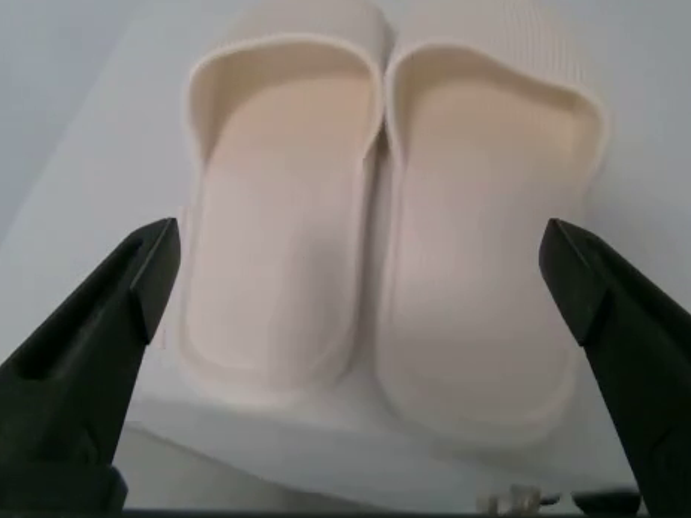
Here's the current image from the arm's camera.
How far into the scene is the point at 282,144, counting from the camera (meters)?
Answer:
From the lens, the point at 282,144 is about 0.257 meters away.
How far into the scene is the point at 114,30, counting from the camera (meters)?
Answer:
From the lens, the point at 114,30 is about 0.435 meters away.
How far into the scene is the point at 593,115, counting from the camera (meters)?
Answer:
From the lens, the point at 593,115 is about 0.243 meters away.
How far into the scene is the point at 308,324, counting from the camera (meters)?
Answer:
From the lens, the point at 308,324 is about 0.215 meters away.
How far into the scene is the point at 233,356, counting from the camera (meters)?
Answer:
From the lens, the point at 233,356 is about 0.210 meters away.
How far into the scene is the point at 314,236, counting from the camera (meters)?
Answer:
From the lens, the point at 314,236 is about 0.236 meters away.
